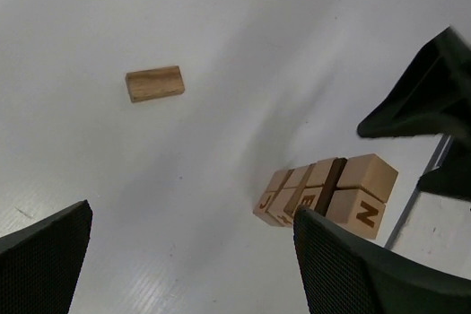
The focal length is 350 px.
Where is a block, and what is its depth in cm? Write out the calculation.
Pixel: (156, 82)
Edges: (127, 88), (181, 78)
Size in the image = sqrt((181 - 127)**2 + (88 - 78)**2) = 55 px
True size ~ 6.0 cm
Distance from the camera = focal length * true size / size in the image = 350 * 6.0 / 55 = 38.2 cm
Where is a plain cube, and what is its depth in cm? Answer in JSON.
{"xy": [365, 172], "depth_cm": 27.4}
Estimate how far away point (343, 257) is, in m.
0.094
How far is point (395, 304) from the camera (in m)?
0.069
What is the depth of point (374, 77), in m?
0.501
